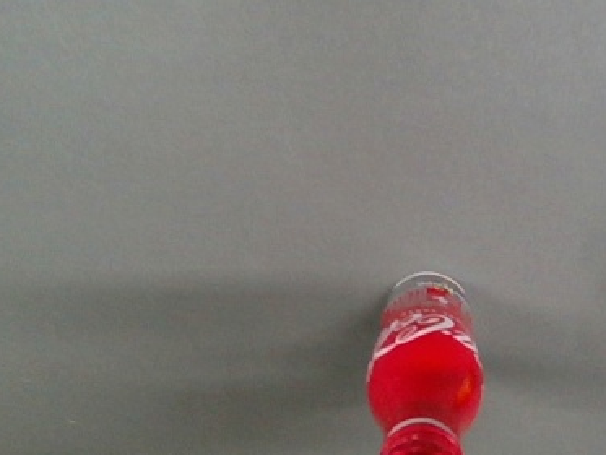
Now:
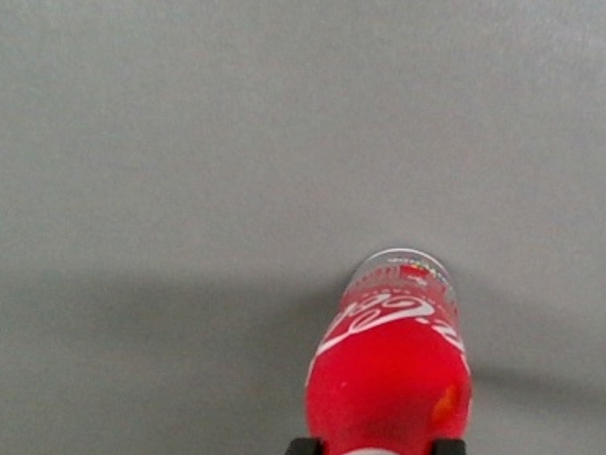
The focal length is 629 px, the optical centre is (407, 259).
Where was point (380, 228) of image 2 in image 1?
[396, 252]
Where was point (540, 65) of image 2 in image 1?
[513, 119]
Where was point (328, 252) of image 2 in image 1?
[357, 273]
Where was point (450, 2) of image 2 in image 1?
[441, 74]
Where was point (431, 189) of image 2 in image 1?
[434, 219]
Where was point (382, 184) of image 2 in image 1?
[396, 217]
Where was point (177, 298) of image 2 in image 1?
[240, 315]
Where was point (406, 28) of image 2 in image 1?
[408, 96]
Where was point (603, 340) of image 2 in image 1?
[577, 329]
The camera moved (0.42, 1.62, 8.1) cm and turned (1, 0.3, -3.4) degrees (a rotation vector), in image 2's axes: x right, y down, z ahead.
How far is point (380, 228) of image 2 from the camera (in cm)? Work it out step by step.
In image 1: (396, 252)
Lens distortion: small
With the camera's turn undone = (396, 252) rotated by (-1, -0.3, 3.4) degrees = (393, 262)
Shift in y = 262 - 228 = 34 px
Pixels from centre = 262 - 259 = 3 px
Depth = (focal length · move down - pixels from centre · move ahead) / shift = (629 · 1.62 - 3 · 8.1) / 34 = (1018.98 - 24.3) / 34 = 994.68 / 34 = 29.3 cm
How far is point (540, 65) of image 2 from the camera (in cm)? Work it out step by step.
In image 1: (513, 119)
Lens distortion: small
With the camera's turn undone = (513, 119) rotated by (-1, -0.3, 3.4) degrees = (517, 137)
Shift in y = 137 - 65 = 72 px
Pixels from centre = 137 - 259 = -122 px
Depth = (focal length · move down - pixels from centre · move ahead) / shift = (629 · 1.62 - (-122) · 8.1) / 72 = (1018.98 - (-988.2)) / 72 = 2007.18 / 72 = 27.9 cm
